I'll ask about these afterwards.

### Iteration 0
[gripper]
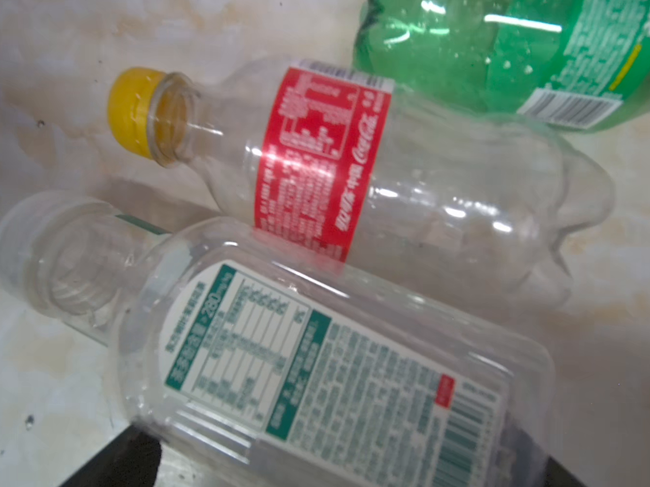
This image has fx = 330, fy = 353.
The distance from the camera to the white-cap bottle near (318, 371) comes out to 7 cm.

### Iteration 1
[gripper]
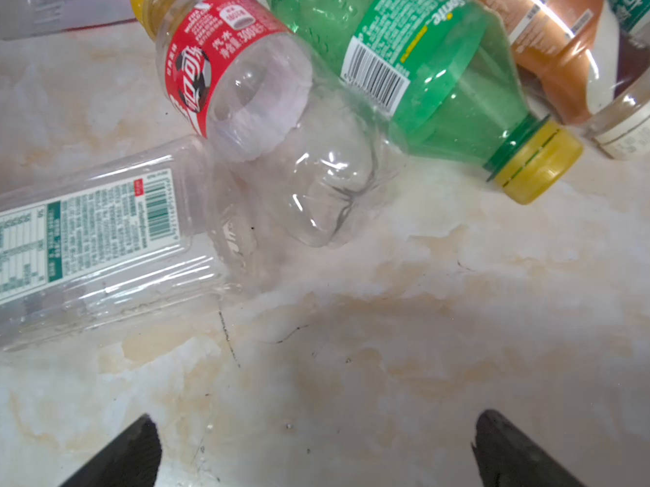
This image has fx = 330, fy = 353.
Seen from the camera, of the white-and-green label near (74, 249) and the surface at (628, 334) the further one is the surface at (628, 334).
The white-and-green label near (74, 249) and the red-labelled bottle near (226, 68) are 8 cm apart.
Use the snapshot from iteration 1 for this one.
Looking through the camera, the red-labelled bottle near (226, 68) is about 12 cm away.
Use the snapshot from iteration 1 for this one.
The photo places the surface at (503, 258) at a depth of 16 cm.
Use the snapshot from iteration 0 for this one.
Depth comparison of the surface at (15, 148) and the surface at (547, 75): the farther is the surface at (15, 148).
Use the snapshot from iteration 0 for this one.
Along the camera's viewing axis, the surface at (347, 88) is 9 cm out.
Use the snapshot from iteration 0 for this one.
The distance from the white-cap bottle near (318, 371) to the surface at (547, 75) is 12 cm.
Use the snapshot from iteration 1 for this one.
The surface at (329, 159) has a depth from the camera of 12 cm.
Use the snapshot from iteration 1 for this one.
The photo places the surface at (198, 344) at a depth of 15 cm.
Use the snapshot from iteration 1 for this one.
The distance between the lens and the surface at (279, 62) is 12 cm.
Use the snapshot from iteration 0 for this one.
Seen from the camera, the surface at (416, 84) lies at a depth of 13 cm.
